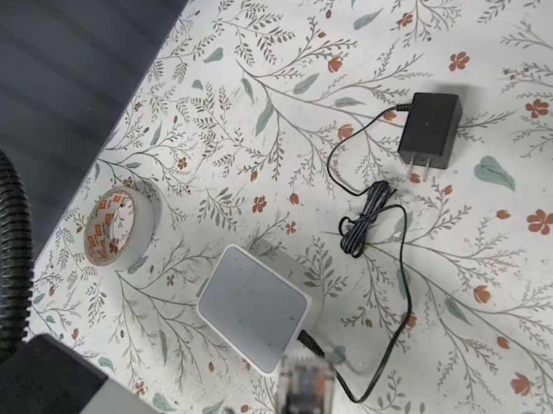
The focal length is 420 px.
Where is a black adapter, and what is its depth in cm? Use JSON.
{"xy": [436, 110], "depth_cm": 31.6}
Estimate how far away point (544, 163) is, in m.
0.29
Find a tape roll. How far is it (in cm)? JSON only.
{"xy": [116, 210], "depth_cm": 51.2}
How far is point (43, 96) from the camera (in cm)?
57.1
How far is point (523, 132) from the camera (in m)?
0.30
